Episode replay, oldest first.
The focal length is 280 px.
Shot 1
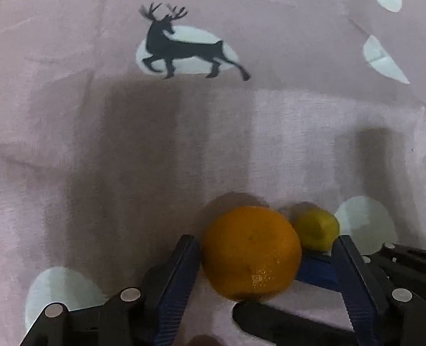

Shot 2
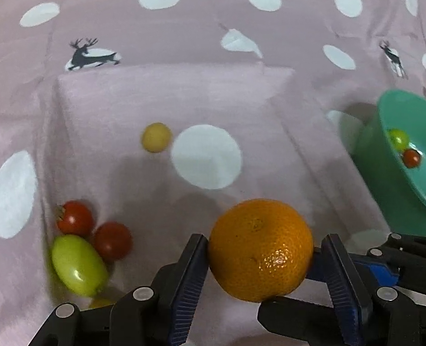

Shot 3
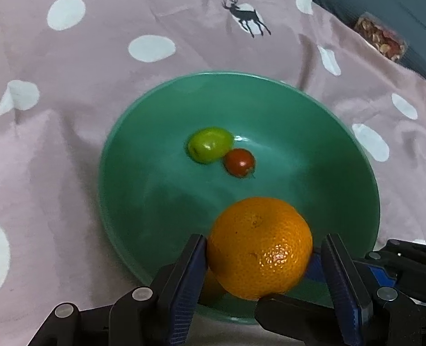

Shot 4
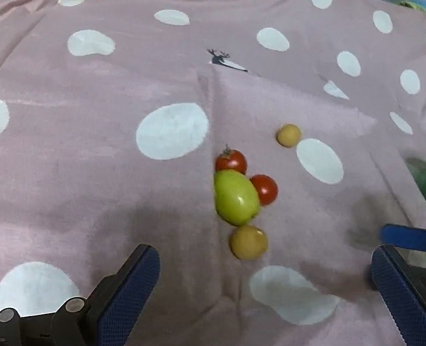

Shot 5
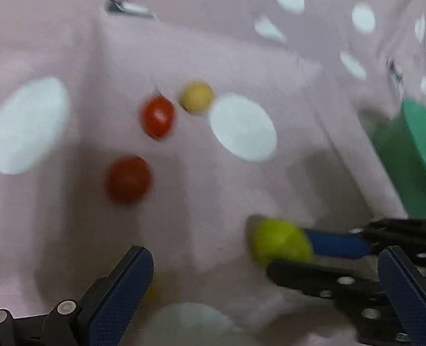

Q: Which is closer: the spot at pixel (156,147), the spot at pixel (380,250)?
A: The spot at pixel (380,250).
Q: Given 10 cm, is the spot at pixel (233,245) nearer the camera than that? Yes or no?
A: No.
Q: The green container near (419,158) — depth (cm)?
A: Roughly 21.4 cm.
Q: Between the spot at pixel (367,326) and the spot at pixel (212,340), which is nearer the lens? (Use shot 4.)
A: The spot at pixel (212,340).
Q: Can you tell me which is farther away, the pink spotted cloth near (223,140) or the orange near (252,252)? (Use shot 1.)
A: The pink spotted cloth.
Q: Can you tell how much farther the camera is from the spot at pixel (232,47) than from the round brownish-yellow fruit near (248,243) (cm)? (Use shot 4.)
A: Roughly 24.6 cm.
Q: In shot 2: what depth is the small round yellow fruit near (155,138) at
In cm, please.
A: Roughly 24.2 cm.
